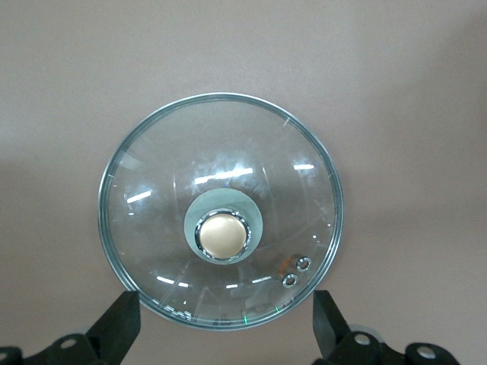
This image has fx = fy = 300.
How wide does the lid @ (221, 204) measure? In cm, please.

~23.9 centimeters

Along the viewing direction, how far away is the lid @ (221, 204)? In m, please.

~0.250 meters

